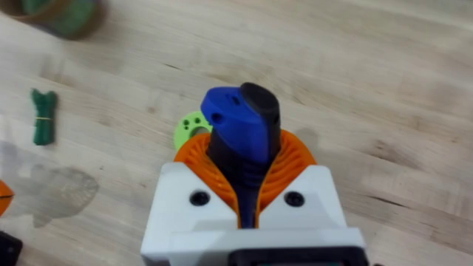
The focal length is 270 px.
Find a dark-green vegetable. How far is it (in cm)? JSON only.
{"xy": [43, 117], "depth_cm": 48.8}
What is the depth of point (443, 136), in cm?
40.2
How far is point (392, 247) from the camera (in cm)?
39.2
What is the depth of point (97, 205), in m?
0.469
